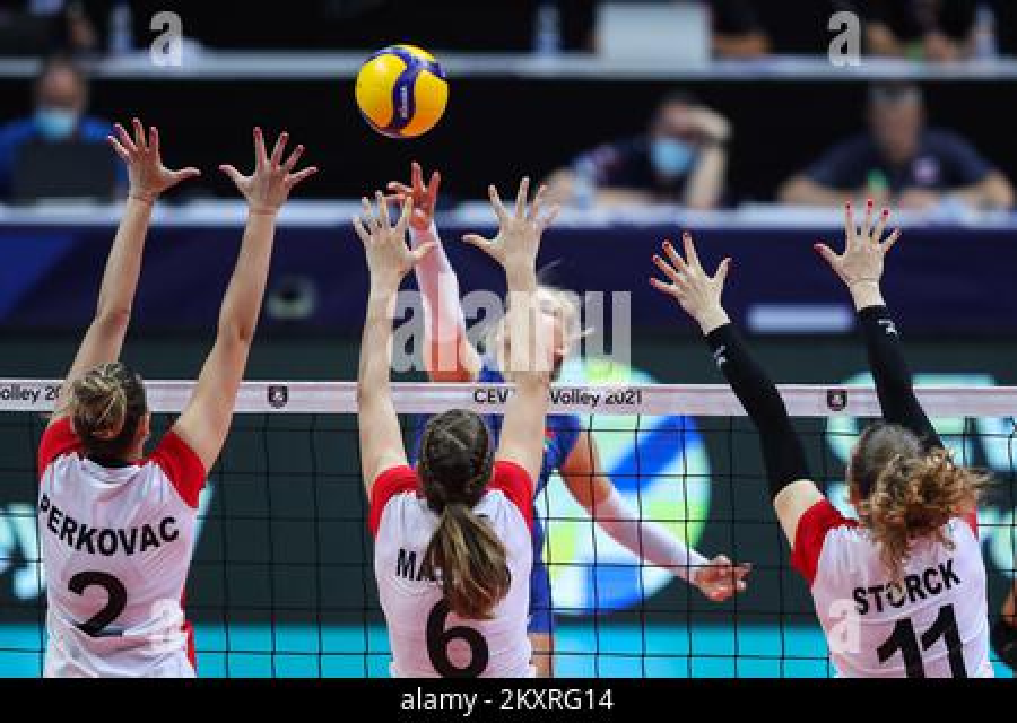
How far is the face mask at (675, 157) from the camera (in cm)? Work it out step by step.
Edges: (651, 157), (695, 157)
Actual span ≈ 27.8 cm
Span in pixels = 695 - 651 = 44 px
Focal length ≈ 1840 px
Distance = focal length × actual span / span in pixels = 1840 × 27.8 / 44 = 1162.5 cm
